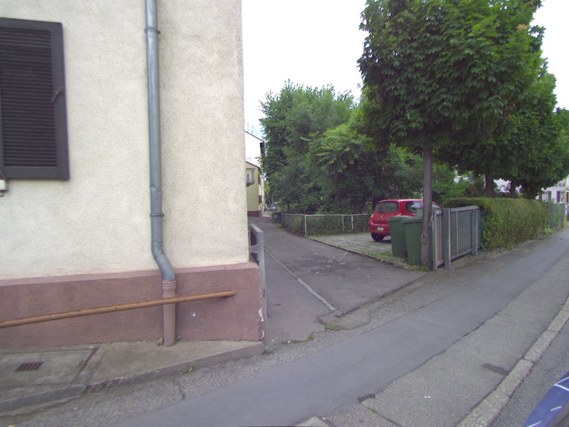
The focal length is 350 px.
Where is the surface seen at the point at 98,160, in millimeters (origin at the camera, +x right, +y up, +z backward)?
(-1691, 463, -3185)

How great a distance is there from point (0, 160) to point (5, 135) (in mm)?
214

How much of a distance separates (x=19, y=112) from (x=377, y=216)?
11.0m

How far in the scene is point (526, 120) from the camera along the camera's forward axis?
8959mm

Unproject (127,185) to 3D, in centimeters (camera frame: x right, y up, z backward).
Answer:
(-146, 25, -325)

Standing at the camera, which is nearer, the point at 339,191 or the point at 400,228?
the point at 400,228

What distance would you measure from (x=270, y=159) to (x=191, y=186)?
40.2 meters

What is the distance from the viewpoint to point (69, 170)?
3.10 metres

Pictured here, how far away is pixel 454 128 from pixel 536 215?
32.0 feet

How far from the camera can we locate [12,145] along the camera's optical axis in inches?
116

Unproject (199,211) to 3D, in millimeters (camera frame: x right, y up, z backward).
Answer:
(-817, 14, -3386)

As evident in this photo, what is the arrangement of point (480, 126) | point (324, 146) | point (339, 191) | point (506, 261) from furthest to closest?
point (339, 191)
point (324, 146)
point (506, 261)
point (480, 126)

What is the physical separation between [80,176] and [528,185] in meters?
19.9

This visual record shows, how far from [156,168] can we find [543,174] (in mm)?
15252

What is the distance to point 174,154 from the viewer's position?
3.32 metres

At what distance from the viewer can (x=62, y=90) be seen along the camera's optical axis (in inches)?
119

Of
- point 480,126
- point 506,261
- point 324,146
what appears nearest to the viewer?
point 480,126

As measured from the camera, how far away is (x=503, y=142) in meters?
9.06

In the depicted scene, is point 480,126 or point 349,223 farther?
point 349,223

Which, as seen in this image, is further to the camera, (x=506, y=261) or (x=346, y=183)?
(x=346, y=183)

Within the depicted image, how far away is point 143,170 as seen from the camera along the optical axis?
3.28 metres

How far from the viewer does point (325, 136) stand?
18.8 meters

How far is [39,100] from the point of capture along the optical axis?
2996 mm
